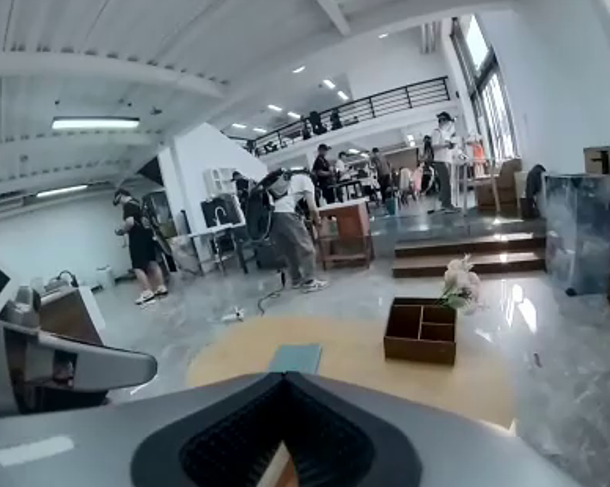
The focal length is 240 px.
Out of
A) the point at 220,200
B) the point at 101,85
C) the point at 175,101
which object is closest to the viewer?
the point at 101,85

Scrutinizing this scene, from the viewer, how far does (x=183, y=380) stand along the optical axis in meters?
1.26

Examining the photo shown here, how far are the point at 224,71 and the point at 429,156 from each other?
10.585 ft

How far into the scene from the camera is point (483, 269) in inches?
72.70

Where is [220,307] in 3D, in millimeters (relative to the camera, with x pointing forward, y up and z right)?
(2393, -684, -902)

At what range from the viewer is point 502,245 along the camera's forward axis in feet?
6.40

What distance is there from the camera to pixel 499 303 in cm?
136.9

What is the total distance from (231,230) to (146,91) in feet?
7.97

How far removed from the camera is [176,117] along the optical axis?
3506 millimetres

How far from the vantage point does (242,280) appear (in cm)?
320.9

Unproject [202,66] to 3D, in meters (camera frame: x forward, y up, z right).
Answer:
(2.400, 2.204, -1.220)

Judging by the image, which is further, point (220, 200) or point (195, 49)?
point (220, 200)

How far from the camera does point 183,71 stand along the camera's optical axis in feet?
7.72

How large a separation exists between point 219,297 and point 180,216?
2.67 m

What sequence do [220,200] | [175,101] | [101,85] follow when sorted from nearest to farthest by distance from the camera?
[101,85], [175,101], [220,200]

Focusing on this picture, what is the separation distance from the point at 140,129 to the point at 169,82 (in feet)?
5.81

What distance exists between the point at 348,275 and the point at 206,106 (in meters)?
3.30

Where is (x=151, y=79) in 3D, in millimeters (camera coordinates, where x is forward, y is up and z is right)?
(2021, 1841, -1636)

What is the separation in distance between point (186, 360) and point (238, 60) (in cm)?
333.4

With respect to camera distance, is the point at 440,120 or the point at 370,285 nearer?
the point at 370,285

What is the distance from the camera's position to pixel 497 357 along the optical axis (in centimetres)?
48.9

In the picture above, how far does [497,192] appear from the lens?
111.30 inches

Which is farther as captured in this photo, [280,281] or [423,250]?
[280,281]
